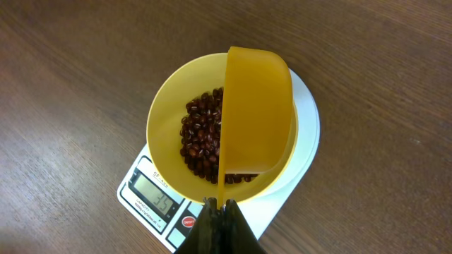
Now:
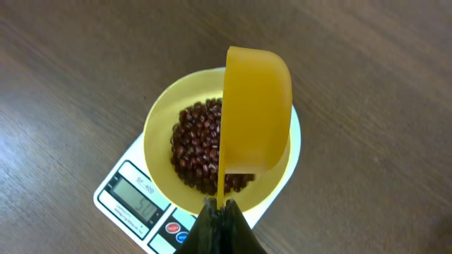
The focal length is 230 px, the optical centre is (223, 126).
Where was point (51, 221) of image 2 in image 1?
[85, 216]
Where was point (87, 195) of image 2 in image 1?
[112, 191]
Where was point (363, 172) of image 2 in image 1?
[402, 157]
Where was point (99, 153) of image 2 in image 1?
[122, 152]
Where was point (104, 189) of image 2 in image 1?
[125, 185]
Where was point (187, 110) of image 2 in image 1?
[194, 101]
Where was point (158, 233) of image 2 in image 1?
[175, 227]
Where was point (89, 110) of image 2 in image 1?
[112, 113]
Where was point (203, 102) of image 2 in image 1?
[210, 92]
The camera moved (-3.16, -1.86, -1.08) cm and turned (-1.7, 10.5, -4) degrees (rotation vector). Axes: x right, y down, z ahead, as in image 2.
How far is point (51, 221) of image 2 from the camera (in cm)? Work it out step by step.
Match in image 1: (85, 216)
Lens distortion: small
Corrected for the turn = (85, 216) rotated by (1.7, -10.5, 4) degrees = (15, 208)
Parallax in x = 15 - 51 = -36 px
Pixels from centre = 15 - 223 = -208 px
Depth = (focal length * move right - pixels from centre * move ahead) / parallax = (230 * (-3.16) - (-208) * (-1.08)) / (-36) = (-726.8 - 224.64) / (-36) = -951.44 / (-36) = 26.4 cm
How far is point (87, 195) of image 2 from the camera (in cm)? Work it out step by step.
Match in image 1: (112, 191)
Lens distortion: small
Corrected for the turn = (112, 191) rotated by (1.7, -10.5, 4) degrees = (51, 181)
Parallax in x = 51 - 87 = -36 px
Pixels from centre = 51 - 223 = -172 px
Depth = (focal length * move right - pixels from centre * move ahead) / parallax = (230 * (-3.16) - (-172) * (-1.08)) / (-36) = (-726.8 - 185.76) / (-36) = -912.56 / (-36) = 25.3 cm
